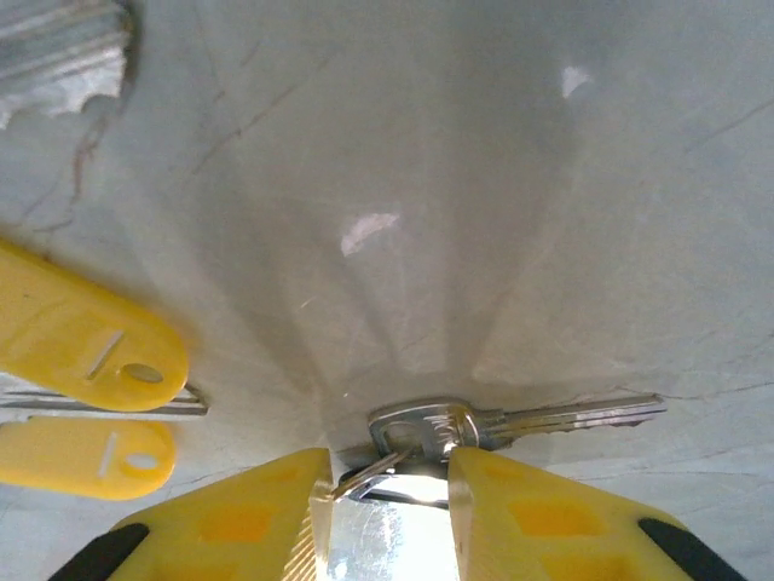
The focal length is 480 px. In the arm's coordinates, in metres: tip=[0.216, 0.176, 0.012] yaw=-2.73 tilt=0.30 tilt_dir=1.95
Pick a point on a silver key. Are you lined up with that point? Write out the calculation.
Silver key: at (439, 424)
Going straight down, the gripper lands at: (388, 454)
Gap right in the picture ≈ 0.009 m
Gap up in the picture ≈ 0.011 m
Picture right, in the arm's axes = (cos(yaw), sin(yaw)) = (cos(-2.73), sin(-2.73)) = (-0.916, -0.400)
Picture up, in the arm's axes = (-sin(yaw), cos(yaw)) = (0.400, -0.916)
Move = gap right × picture right + gap up × picture up = 0.009 × (-0.916, -0.400) + 0.011 × (0.400, -0.916) = (-0.004, -0.014) m
Goal = tip + move = (0.216, 0.176) + (-0.004, -0.014) = (0.212, 0.162) m
Length of the move = √((-0.004)² + (-0.014)²) = 0.015 m
Lined up (within 0.02 m)? 0.015 < 0.02, so yes
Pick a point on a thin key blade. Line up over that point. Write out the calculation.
Thin key blade: at (627, 410)
Going straight down, the gripper lands at: (388, 454)
Gap right in the picture ≈ 0.045 m
Gap up in the picture ≈ 0.012 m
Picture right, in the arm's axes = (cos(yaw), sin(yaw)) = (cos(-2.73), sin(-2.73)) = (-0.916, -0.400)
Picture up, in the arm's axes = (-sin(yaw), cos(yaw)) = (0.400, -0.916)
Move = gap right × picture right + gap up × picture up = 0.045 × (-0.916, -0.400) + 0.012 × (0.400, -0.916) = (-0.036, -0.029) m
Goal = tip + move = (0.216, 0.176) + (-0.036, -0.029) = (0.180, 0.147) m
Length of the move = √((-0.036)² + (-0.029)²) = 0.046 m
Lined up already (within 0.02 m)? 0.046 ≥ 0.02, so no
